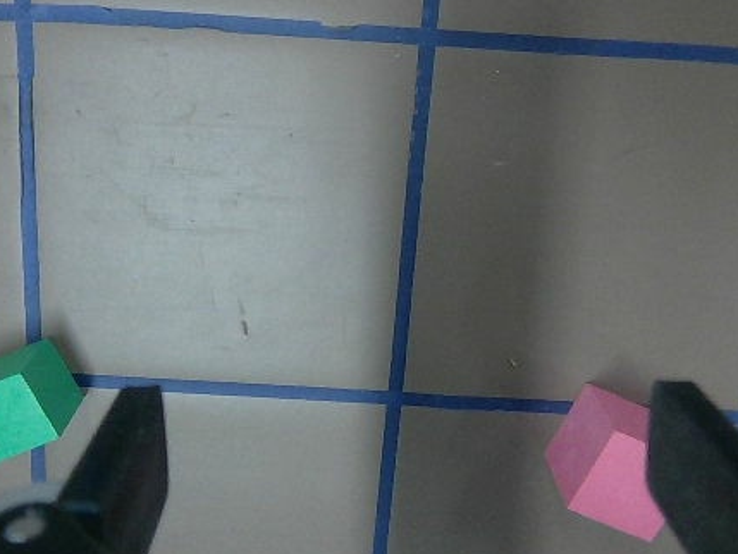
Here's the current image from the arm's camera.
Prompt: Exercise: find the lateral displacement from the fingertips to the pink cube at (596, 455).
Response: 0.13 meters to the right

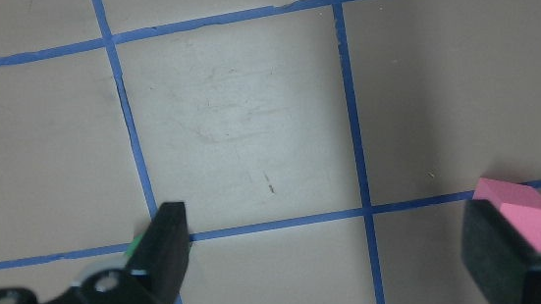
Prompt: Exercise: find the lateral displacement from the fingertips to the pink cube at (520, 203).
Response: 0.21 meters to the right

